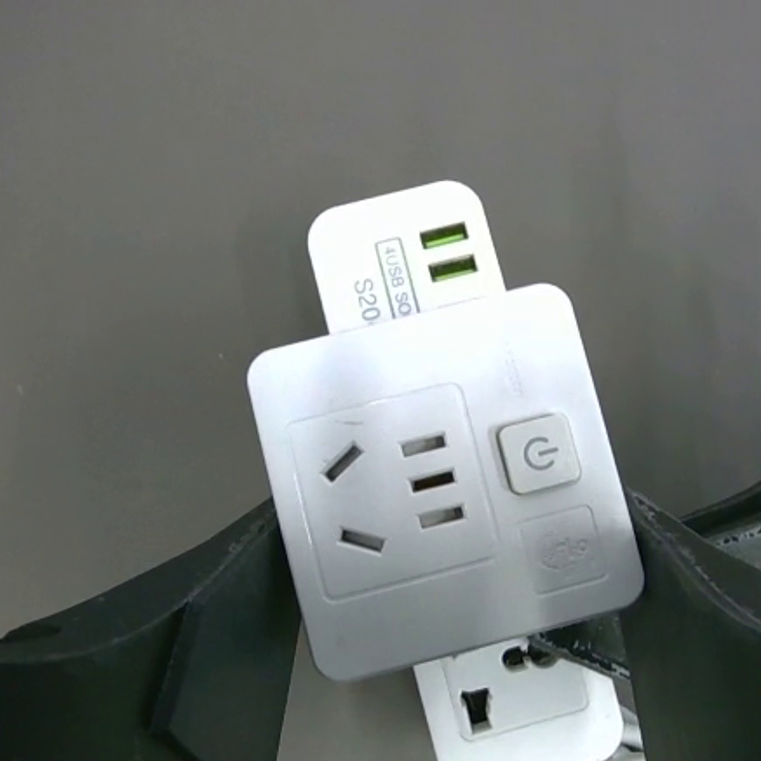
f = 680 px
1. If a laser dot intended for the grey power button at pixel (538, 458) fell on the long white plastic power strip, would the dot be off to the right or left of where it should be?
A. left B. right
A
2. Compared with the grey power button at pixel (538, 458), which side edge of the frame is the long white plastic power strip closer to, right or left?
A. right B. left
B
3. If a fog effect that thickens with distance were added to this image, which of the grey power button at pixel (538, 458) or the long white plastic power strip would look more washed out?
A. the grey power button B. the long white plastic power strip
B
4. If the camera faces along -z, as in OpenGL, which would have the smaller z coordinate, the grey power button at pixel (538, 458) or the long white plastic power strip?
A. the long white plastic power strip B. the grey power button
A
